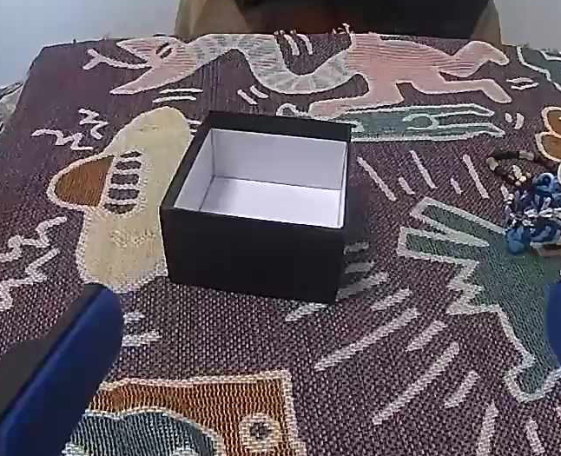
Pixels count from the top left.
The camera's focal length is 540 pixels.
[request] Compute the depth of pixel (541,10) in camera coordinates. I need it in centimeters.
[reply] 143.6 centimeters or so.
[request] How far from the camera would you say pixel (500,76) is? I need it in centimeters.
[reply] Roughly 59.1 centimeters from the viewpoint.
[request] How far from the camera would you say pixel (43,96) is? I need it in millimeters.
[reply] Roughly 497 millimeters from the viewpoint.
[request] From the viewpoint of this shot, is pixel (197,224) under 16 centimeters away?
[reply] No.
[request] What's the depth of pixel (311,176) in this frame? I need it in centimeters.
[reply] About 40.5 centimeters.
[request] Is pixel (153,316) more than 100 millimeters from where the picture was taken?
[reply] Yes.
